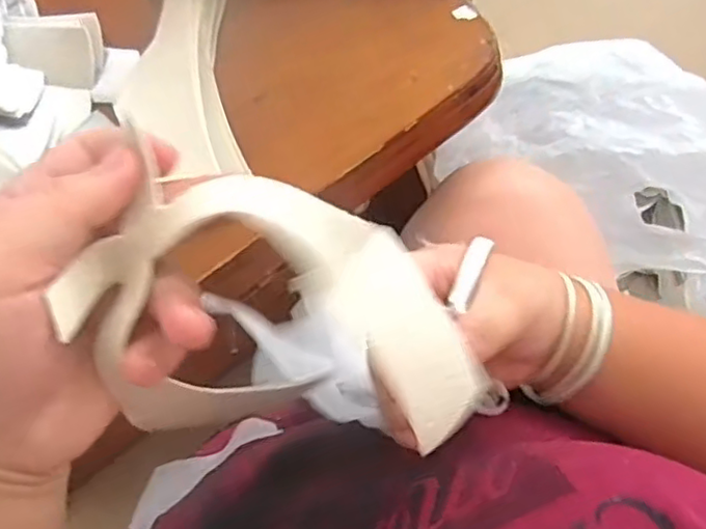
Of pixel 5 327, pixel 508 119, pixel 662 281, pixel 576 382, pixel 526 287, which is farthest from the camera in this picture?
pixel 662 281

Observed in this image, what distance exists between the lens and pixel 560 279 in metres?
0.348

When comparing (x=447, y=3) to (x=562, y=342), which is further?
(x=447, y=3)

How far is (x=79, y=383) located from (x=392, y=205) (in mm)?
461

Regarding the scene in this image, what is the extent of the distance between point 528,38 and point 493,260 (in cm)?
75.9

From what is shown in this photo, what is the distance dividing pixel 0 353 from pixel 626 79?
2.066 ft

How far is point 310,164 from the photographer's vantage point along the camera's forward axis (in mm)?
450

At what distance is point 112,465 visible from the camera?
86.2 cm

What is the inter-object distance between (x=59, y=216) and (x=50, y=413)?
6.5cm

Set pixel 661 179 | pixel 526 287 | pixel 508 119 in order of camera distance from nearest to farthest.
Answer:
pixel 526 287 → pixel 661 179 → pixel 508 119

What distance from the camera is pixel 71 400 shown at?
0.733 ft

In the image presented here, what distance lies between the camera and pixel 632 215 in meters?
0.624

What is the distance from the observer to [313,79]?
0.478m

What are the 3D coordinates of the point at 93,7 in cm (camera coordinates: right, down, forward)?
(-18.8, -18.6, 48.5)

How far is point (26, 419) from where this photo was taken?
210mm

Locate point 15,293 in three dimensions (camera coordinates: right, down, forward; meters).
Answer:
(-0.097, 0.008, 0.192)

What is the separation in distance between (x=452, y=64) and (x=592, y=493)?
0.317m

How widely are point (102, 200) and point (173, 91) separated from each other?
0.801ft

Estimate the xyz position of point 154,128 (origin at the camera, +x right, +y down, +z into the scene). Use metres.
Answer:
(-0.127, -0.087, 0.428)

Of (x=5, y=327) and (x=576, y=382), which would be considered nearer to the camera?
(x=5, y=327)

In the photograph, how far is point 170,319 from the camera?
0.671ft

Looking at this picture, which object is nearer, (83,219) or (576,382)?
(83,219)

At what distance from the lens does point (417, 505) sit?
0.896ft
